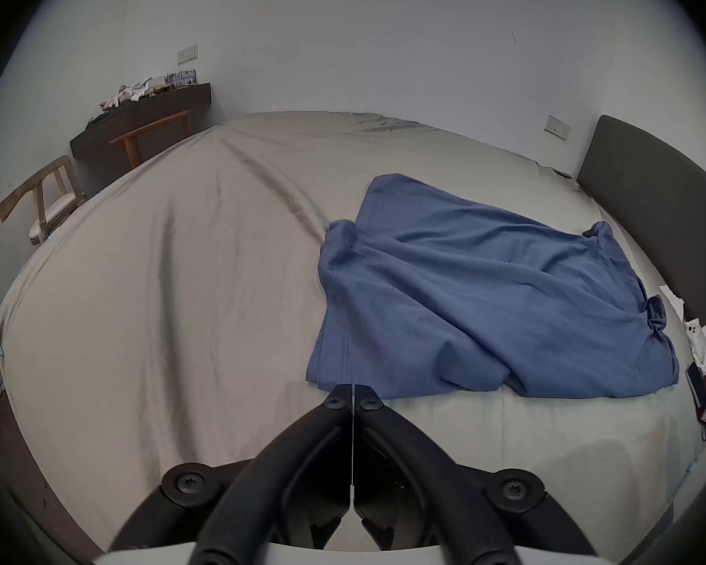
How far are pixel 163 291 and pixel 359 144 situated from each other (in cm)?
58.2

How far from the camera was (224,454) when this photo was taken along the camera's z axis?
0.377 feet

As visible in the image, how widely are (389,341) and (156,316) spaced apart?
21.7 centimetres

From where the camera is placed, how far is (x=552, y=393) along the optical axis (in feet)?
0.47

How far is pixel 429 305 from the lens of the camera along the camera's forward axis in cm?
19.4

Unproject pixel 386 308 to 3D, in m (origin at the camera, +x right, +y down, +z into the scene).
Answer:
(0.027, 0.021, 0.189)

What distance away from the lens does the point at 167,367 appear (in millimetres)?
147

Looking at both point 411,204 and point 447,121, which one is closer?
point 411,204

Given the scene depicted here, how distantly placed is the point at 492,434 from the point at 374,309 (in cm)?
13.7

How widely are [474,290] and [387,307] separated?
0.09 metres

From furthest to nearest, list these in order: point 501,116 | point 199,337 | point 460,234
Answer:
1. point 501,116
2. point 460,234
3. point 199,337

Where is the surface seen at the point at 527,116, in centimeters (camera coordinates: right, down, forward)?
(91.4, -87.7, 81.6)

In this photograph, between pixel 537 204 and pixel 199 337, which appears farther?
pixel 537 204

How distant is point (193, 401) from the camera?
13.5 cm

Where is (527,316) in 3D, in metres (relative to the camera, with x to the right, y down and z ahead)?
(0.164, 0.033, 0.182)

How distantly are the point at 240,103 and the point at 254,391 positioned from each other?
154.2 centimetres

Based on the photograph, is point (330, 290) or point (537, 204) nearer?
point (330, 290)

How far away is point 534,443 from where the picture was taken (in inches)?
4.78

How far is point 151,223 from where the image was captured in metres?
0.28

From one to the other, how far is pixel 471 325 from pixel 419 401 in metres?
0.07

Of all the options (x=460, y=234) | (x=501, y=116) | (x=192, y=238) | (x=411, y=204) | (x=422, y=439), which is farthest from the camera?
(x=501, y=116)

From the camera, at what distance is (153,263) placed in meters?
0.22

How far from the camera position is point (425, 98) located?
2.984ft
